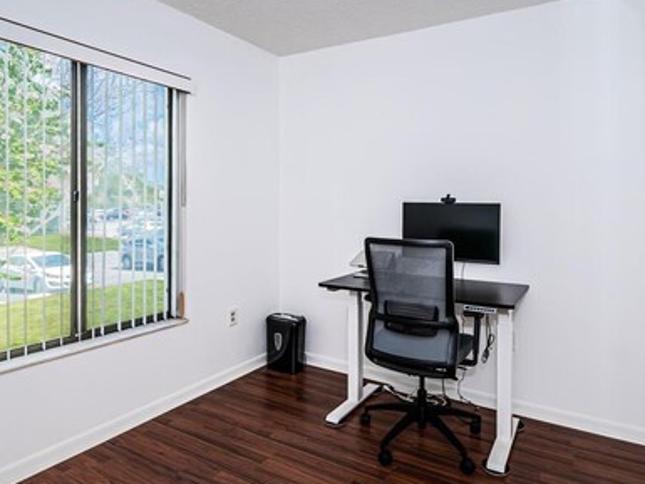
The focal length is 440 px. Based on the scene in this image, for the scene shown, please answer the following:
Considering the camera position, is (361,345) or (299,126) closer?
(361,345)

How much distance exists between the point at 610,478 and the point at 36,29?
3720 mm

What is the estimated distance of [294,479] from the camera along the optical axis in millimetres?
2266

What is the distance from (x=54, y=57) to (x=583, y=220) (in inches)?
126

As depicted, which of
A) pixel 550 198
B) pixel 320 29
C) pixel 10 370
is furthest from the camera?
pixel 320 29

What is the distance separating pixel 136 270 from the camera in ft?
9.79

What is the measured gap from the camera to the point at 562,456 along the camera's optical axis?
240cm

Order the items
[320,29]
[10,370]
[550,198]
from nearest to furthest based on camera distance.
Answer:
1. [10,370]
2. [550,198]
3. [320,29]

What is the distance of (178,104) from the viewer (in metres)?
3.16

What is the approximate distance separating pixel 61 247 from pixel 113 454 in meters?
1.19

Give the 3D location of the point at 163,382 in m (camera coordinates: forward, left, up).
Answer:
(3.07, 1.05, -0.94)

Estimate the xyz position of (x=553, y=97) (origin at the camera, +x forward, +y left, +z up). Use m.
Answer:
(2.70, -1.48, 0.92)

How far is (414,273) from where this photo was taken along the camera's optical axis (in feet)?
7.77

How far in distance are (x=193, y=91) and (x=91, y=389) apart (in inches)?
79.1

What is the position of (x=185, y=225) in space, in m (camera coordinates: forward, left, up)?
(3.18, 0.95, 0.12)

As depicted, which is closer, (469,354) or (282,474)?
(282,474)

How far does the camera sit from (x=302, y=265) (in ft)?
12.8

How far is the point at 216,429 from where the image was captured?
2800 millimetres

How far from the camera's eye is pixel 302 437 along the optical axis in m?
2.67

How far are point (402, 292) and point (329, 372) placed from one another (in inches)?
61.4

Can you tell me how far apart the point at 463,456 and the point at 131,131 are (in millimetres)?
2737

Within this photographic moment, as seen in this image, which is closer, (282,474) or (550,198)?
(282,474)

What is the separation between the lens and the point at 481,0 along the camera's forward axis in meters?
2.70
